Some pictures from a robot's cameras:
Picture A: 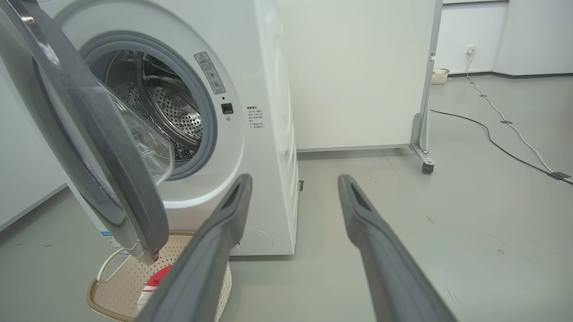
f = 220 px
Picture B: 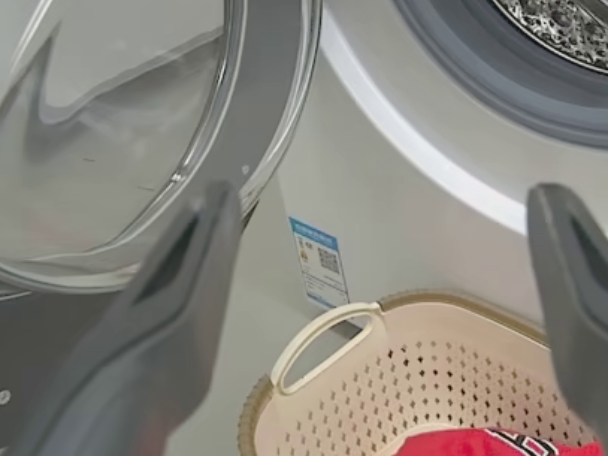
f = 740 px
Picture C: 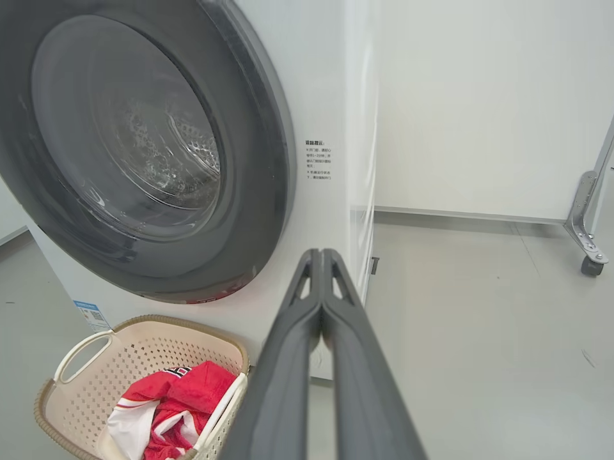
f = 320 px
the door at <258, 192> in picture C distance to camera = 375 mm.
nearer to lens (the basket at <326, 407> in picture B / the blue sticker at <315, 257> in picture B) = The basket.
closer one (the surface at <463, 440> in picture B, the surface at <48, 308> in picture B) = The surface at <48, 308> in picture B.
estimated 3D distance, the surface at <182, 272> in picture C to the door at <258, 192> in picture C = 197 mm.
